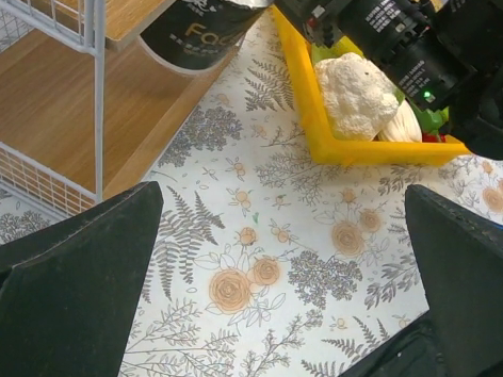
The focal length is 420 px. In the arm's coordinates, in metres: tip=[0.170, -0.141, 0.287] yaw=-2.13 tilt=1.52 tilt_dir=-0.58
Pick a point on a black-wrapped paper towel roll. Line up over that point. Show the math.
Black-wrapped paper towel roll: at (191, 37)
Spot straight below the gripper: (161, 340)
Gap right in the image ≈ -0.036 m, after correcting for the viewing angle (in raw pixels, the point is right of the landing spot)
Gap up in the image ≈ 0.209 m
Image right, in the arm's axes = (cos(yaw), sin(yaw)) = (cos(-2.13), sin(-2.13)) = (-0.531, -0.848)
Image up, in the arm's axes = (-sin(yaw), cos(yaw)) = (0.848, -0.531)
Move = gap right × image right + gap up × image up = -0.036 × (-0.531, -0.848) + 0.209 × (0.848, -0.531) = (0.196, -0.080) m
Target = tip + move = (0.170, -0.141) + (0.196, -0.080) = (0.366, -0.221) m
Distance to move = √(0.196² + (-0.080)²) = 0.212 m
Already lined up (within 0.02 m)? 0.212 ≥ 0.02, so no
